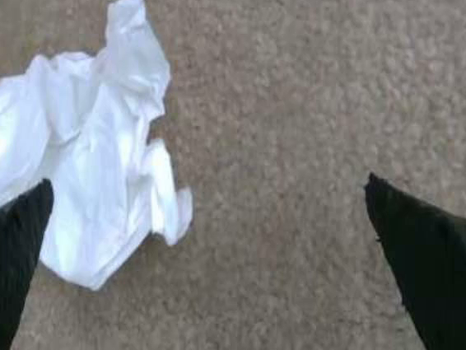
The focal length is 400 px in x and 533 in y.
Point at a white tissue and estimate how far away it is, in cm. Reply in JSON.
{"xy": [67, 123], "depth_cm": 15.6}
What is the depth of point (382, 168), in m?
0.133
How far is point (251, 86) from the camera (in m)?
0.152
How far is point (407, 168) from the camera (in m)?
0.131
